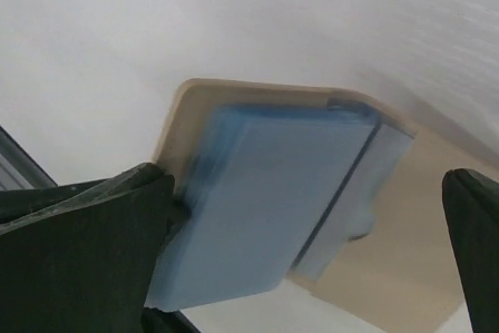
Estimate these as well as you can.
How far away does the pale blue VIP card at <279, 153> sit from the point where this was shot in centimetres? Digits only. 16.1
